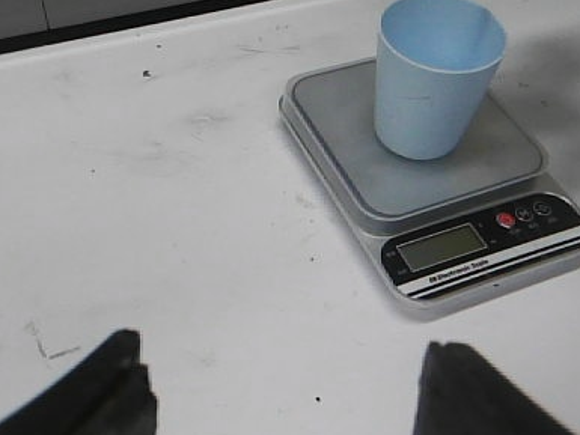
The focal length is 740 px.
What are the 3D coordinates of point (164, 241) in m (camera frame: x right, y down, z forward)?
(-0.080, 0.015, 0.472)

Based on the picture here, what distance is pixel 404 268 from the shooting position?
0.440 metres

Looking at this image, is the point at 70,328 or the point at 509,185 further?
the point at 509,185

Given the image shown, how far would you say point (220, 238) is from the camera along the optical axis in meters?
0.475

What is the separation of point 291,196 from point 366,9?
0.779 feet

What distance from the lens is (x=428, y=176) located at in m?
0.470

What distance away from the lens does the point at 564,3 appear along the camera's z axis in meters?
0.680

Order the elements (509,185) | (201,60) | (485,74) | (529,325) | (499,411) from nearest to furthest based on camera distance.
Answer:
(499,411), (485,74), (529,325), (509,185), (201,60)

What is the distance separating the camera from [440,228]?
1.513ft

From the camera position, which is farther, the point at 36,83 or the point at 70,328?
the point at 36,83

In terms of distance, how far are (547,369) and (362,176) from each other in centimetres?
15.8

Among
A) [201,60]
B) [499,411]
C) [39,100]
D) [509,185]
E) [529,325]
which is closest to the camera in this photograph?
[499,411]

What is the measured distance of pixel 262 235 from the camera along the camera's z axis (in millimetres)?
479

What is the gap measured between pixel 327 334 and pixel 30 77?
311 mm

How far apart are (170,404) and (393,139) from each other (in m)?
0.211

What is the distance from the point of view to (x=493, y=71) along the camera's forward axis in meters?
0.423

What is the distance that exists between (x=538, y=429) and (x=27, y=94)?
1.749ft

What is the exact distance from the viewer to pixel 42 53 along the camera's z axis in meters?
0.587

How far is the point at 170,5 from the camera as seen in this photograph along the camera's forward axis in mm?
624

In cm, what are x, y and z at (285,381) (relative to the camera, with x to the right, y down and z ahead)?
(-0.2, 9.1, 41.1)

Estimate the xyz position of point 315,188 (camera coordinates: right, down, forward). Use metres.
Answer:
(0.018, -0.020, 0.509)

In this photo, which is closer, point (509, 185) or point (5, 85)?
point (509, 185)

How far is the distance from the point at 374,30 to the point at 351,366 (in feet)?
1.080
